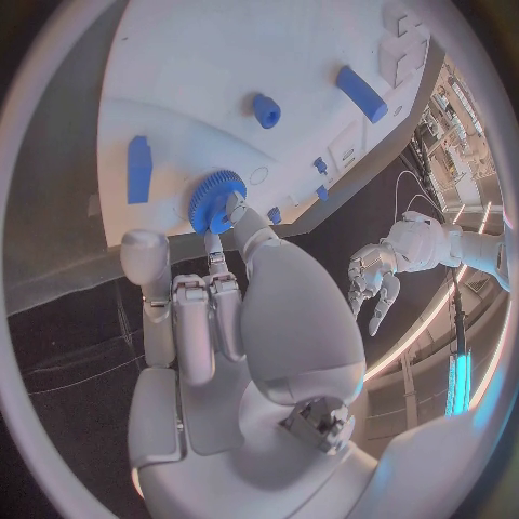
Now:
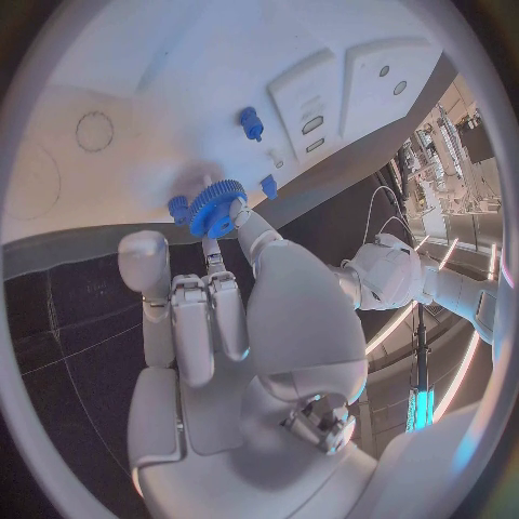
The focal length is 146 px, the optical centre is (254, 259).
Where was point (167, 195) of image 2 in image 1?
[270, 204]
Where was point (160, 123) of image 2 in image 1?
[285, 167]
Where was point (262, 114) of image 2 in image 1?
[325, 154]
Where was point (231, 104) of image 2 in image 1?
[313, 154]
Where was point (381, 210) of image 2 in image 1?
[409, 189]
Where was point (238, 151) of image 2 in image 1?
[310, 175]
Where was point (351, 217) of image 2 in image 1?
[383, 202]
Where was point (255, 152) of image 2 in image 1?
[318, 173]
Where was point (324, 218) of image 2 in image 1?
[360, 207]
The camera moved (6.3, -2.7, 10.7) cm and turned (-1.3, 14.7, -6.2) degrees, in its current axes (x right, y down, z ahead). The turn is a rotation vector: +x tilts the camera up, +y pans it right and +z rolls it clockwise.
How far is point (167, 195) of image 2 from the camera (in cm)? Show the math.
Match in image 1: (270, 204)
Lens distortion: too large to triangulate
Depth ~ 12.6 cm
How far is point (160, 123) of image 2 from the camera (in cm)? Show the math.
Match in image 1: (285, 167)
Lens distortion: too large to triangulate
Depth ~ 6.4 cm
